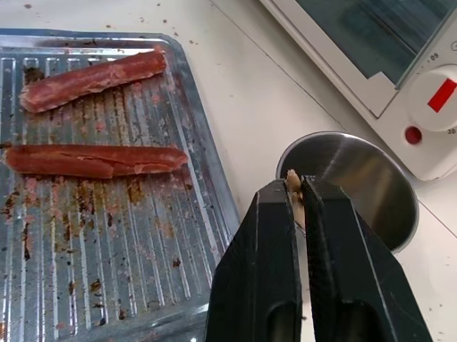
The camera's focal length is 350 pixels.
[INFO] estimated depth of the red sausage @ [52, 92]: 21.3 cm.
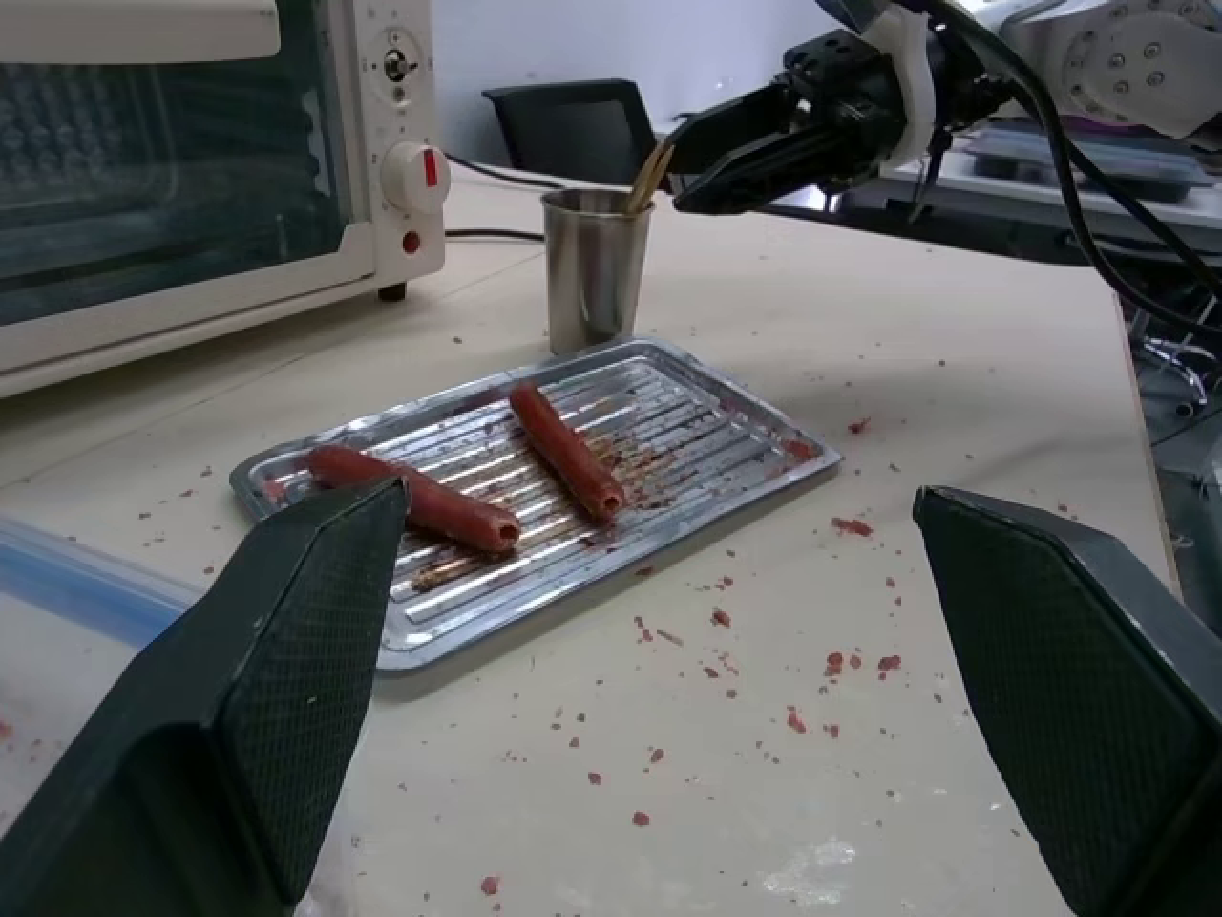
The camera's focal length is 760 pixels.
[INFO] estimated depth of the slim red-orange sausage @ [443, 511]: 26.5 cm.
